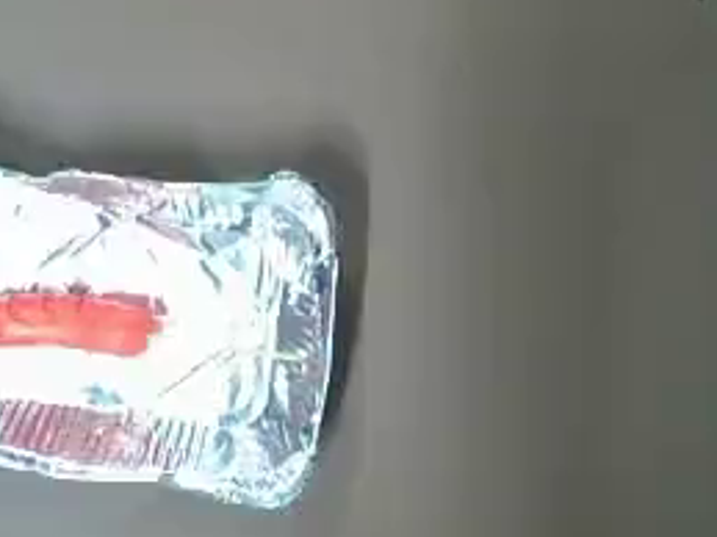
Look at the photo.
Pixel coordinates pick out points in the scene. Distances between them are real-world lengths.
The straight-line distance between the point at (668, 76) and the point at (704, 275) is 10 centimetres.
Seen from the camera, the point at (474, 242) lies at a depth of 53 centimetres.
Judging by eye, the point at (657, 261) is 54 centimetres from the camera.
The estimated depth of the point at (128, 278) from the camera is 52 centimetres.
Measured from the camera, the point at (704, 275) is 54 centimetres away.
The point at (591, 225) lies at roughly 54 centimetres from the camera.
